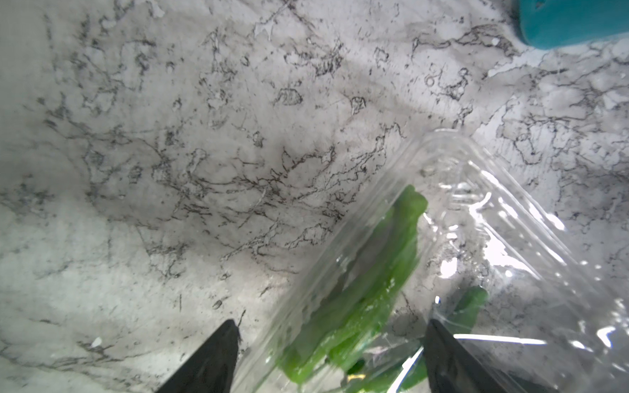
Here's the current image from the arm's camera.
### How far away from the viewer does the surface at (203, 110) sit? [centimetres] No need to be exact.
13 cm

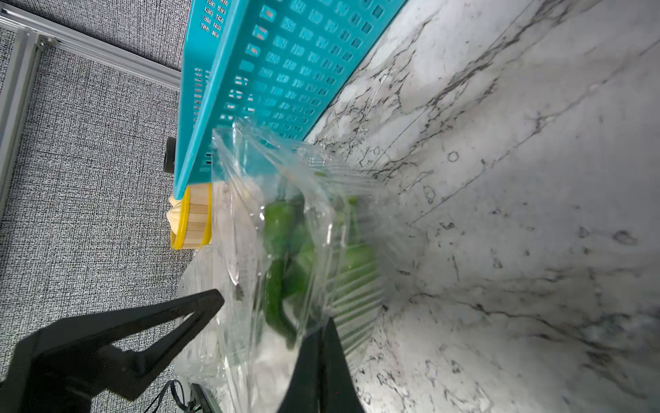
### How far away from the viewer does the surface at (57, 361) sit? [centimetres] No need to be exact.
11 cm

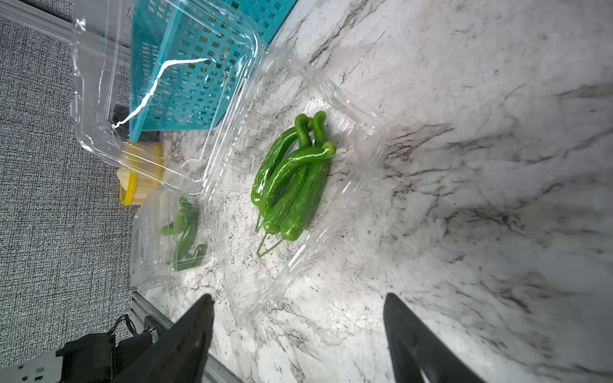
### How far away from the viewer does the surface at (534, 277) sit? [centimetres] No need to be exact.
10 cm

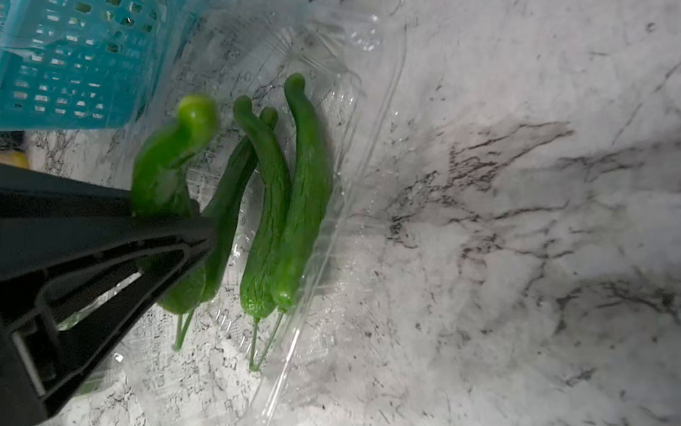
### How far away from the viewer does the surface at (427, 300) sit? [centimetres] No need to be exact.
16 cm

